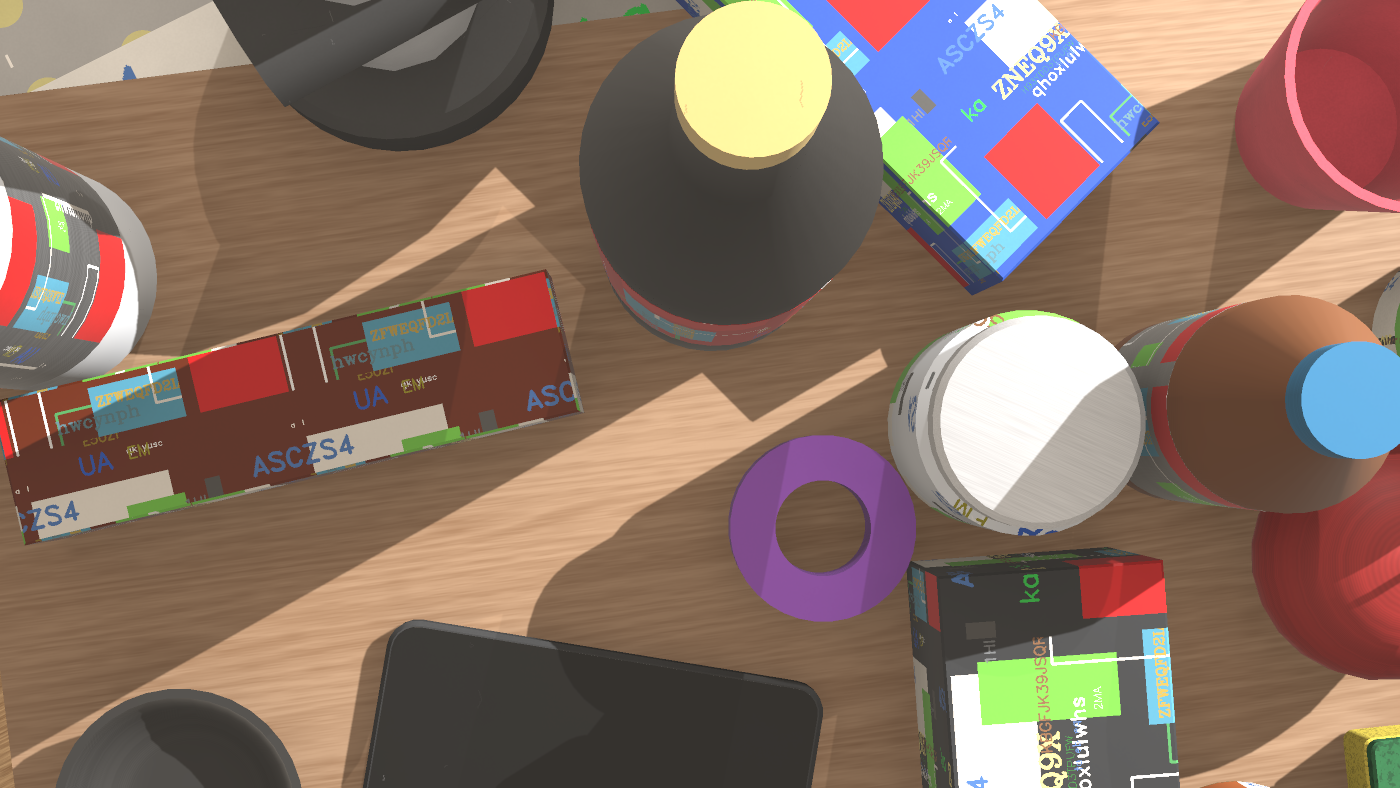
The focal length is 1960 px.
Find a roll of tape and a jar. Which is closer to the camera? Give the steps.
Roll of tape: pixel (876, 547), depth ≈ 65.4 cm
Jar: pixel (1017, 423), depth ≈ 57.6 cm
Depths: 57.6 < 65.4
Closer to the camera: jar
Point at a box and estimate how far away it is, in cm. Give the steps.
Location: (287, 407)
Opposite edges: (269, 335), (304, 480)
Size in pixels = √((304 − 269)² + (480 − 335)²) = 149 px
Physical size ≈ 4.9 cm
Depth = focal length × physical size / size in pixels = 1960 × 4.9 / 149 = 64.5 cm
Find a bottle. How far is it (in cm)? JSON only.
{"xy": [728, 174], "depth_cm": 40.3}
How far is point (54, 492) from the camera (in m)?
0.632
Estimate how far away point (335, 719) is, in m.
0.668
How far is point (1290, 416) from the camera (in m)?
0.509
